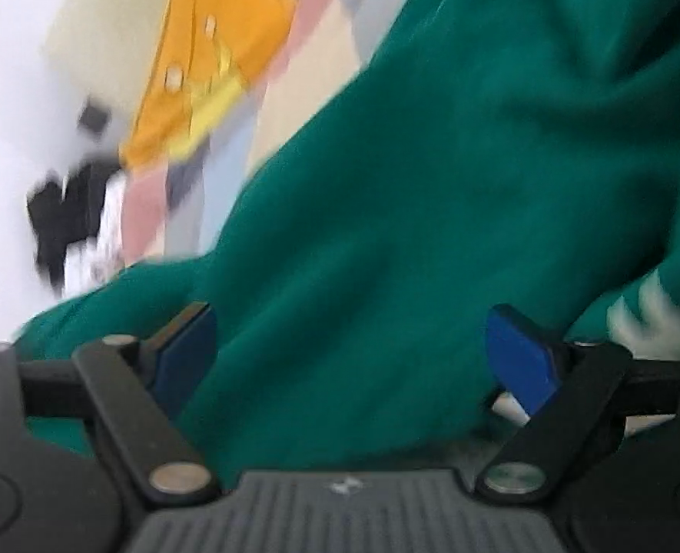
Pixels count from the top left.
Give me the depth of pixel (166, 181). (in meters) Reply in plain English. The camera is separated from pixel (166, 181) by 1.162 m.
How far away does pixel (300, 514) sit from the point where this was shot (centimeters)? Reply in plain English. From the lens, pixel (300, 514) is about 5.7 cm away.
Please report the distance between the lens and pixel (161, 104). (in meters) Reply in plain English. Pixel (161, 104) sits 1.258 m from the camera.
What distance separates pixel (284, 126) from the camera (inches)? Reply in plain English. Along the camera's viewing axis, pixel (284, 126) is 31.0 in out.
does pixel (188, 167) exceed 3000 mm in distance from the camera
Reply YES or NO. NO
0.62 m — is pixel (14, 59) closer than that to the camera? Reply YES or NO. NO
